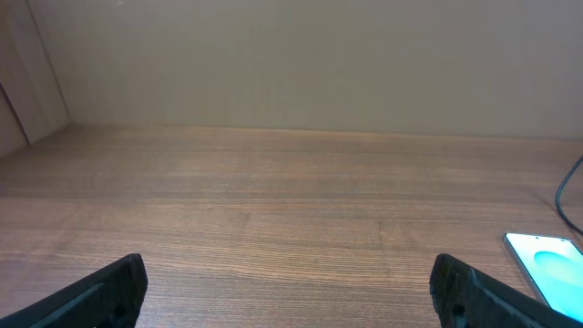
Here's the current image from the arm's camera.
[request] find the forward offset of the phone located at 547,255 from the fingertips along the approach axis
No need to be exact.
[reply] 17cm along the approach axis.
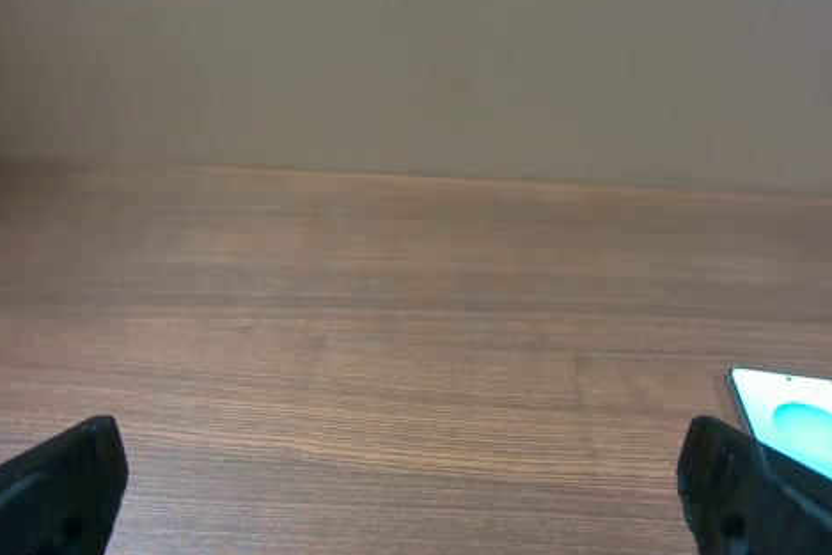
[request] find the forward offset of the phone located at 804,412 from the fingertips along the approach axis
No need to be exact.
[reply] 18cm along the approach axis.
